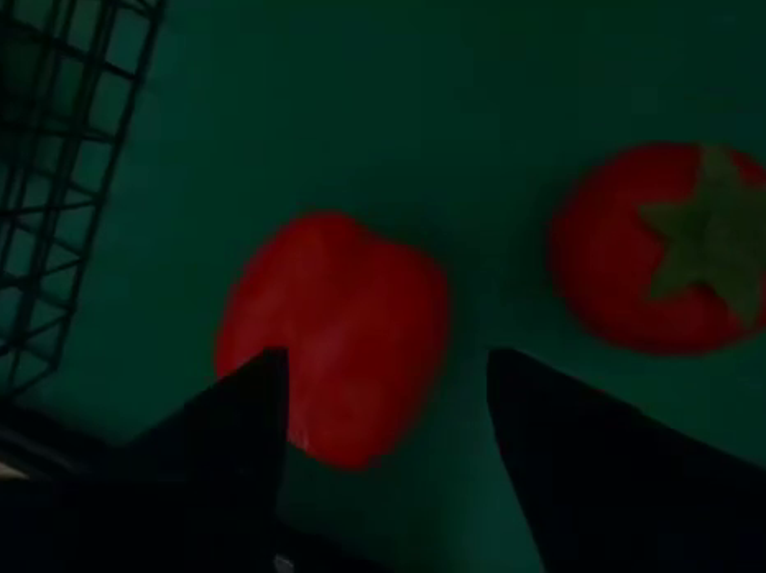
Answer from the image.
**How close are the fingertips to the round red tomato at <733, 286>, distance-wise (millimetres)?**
97 mm.

